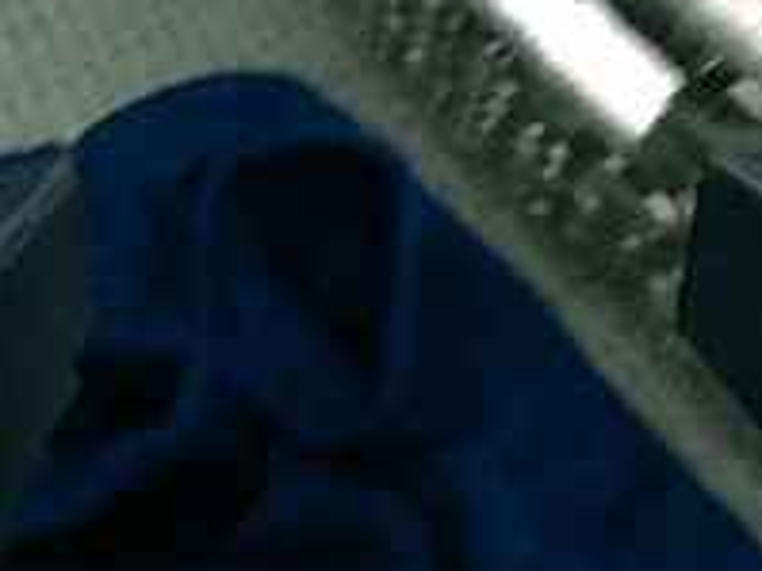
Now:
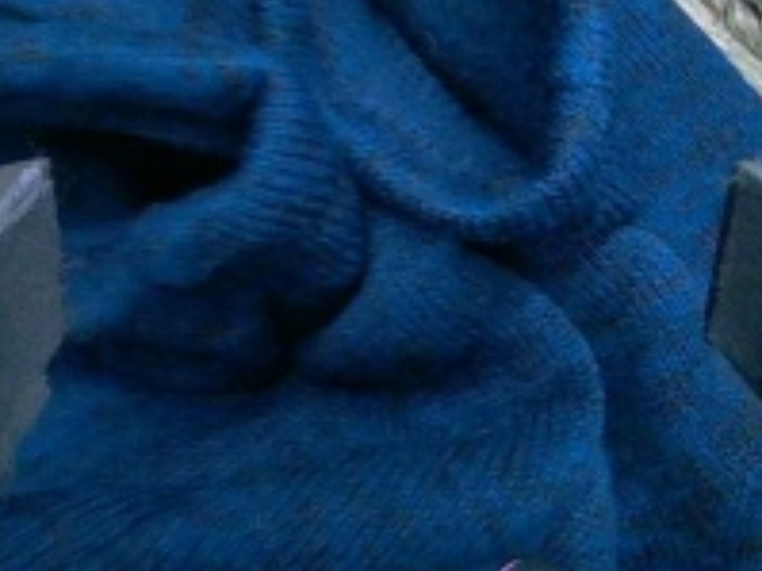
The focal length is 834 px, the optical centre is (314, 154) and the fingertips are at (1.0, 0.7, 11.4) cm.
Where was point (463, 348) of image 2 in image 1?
[333, 537]
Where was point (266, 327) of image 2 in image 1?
[197, 521]
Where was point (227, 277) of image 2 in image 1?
[161, 487]
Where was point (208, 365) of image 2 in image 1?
[151, 554]
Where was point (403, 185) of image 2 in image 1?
[285, 416]
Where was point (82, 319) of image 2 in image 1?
[61, 520]
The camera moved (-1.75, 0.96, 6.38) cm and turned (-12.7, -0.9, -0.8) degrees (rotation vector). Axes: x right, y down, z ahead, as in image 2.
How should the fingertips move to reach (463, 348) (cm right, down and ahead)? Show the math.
Match in image 1: (333, 537)
Lens distortion: small
With the camera's turn undone = (333, 537) rotated by (12.7, 0.9, 0.8) degrees = (341, 331)
Parallax in x = 341 - 463 = -122 px
Pixels from centre = 341 - 314 = 27 px
Depth = (focal length × move right - pixels from centre × move ahead) / parallax = (834 × (-1.75) - 27 × 6.38) / (-122) = (-1459.5 - 172.26) / (-122) = -1631.76 / (-122) = 13.4 cm
Right of the camera = (x - centre x) × depth / focal length = (463 - 314) × 13.4 / 834 = 2.4 cm
Down from the camera = (y - centre y) × depth / focal length = (348 - 154) × 13.4 / 834 = 3.1 cm
Offset = (right, down, depth) - fingertips = (2.4, 3.1, 13.4) - (1.0, 0.7, 11.4) = (1.4, 2.4, 2.0) cm
Is that point where the fingertips would close? no
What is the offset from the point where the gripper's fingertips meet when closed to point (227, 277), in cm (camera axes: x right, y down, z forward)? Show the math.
Match in image 1: (161, 487)
Lens distortion: small
With the camera's turn undone = (161, 487) rotated by (12.7, 0.9, 0.8) degrees = (180, 285)
Parallax in x = 180 - 227 = -47 px
Pixels from centre = 180 - 314 = -134 px
Depth = (focal length × move right - pixels from centre × move ahead) / parallax = (834 × (-1.75) - (-134) × 6.38) / (-47) = (-1459.5 - (-854.92)) / (-47) = -604.58 / (-47) = 12.9 cm
Right of the camera = (x - centre x) × depth / focal length = (227 - 314) × 12.9 / 834 = -1.3 cm
Down from the camera = (y - centre y) × depth / focal length = (277 - 154) × 12.9 / 834 = 1.9 cm
Offset = (right, down, depth) - fingertips = (-1.3, 1.9, 12.9) - (1.0, 0.7, 11.4) = (-2.3, 1.2, 1.5) cm
Is that point where the fingertips would close? maybe
